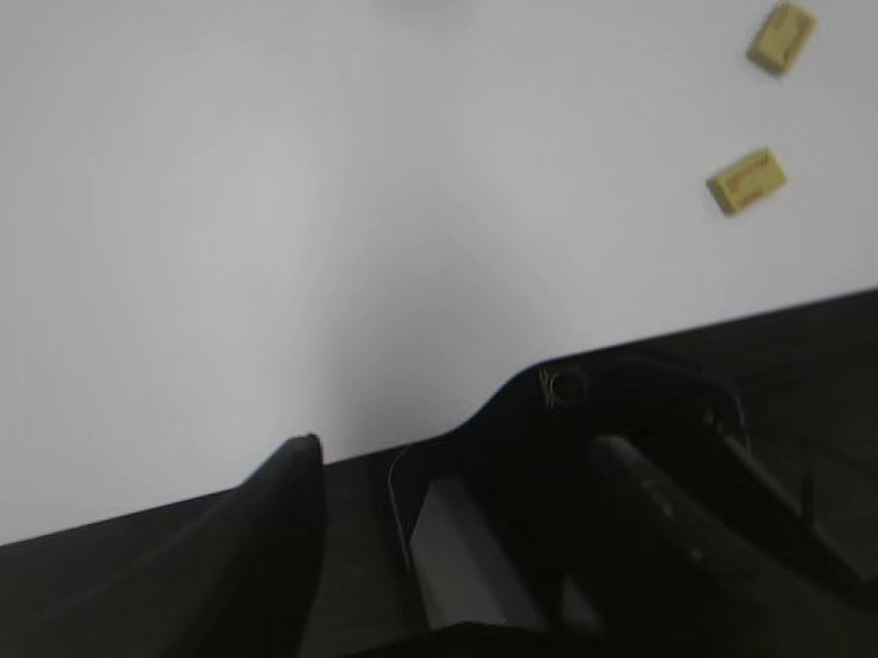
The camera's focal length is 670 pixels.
**Question:** What horizontal-and-vertical displacement aligns the gripper with the yellow eraser at column 751, row 178 in inches?
**Answer:** right by 5.8, up by 0.6

**Question:** Can you tell how far the yellow eraser at column 751, row 178 is from the camera in inches? Just the number.
**Answer:** 13.0

